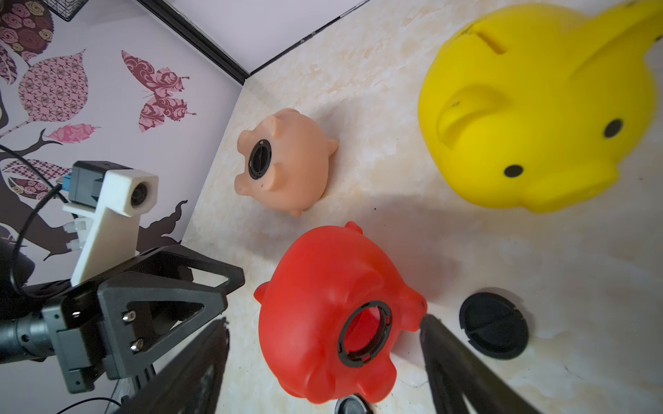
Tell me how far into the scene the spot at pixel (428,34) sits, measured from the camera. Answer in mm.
about 289 millimeters
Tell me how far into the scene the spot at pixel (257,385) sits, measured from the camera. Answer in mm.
about 280 millimeters
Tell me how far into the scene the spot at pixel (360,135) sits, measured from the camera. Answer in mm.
about 307 millimeters
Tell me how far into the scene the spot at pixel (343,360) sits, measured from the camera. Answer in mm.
about 135 millimeters
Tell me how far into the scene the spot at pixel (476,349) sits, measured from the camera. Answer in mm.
about 156 millimeters
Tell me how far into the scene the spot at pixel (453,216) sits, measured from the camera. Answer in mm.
about 201 millimeters
